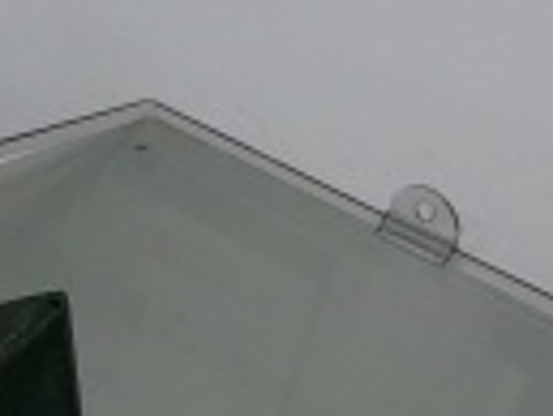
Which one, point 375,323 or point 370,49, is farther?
point 370,49

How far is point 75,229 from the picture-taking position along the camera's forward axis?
23.9 cm

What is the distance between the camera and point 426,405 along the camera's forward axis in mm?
189

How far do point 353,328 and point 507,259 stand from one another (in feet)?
0.137

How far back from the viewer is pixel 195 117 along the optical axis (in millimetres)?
269

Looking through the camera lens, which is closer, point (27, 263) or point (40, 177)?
point (27, 263)

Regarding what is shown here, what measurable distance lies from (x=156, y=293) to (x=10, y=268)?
0.037 m

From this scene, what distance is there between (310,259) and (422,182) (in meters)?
0.039

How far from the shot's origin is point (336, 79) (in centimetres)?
27.7

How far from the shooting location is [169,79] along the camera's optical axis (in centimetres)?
28.4

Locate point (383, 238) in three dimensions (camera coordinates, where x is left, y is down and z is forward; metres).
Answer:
(-0.027, 0.007, 0.226)

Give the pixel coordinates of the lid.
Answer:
(203, 353)

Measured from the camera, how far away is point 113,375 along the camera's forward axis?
20.4 cm

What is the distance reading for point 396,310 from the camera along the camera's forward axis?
209 millimetres

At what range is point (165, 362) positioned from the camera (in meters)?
0.205

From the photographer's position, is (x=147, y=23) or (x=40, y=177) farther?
(x=147, y=23)

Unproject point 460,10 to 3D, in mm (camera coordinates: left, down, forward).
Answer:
(-60, -63, 298)

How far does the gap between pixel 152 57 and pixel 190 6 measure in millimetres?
30
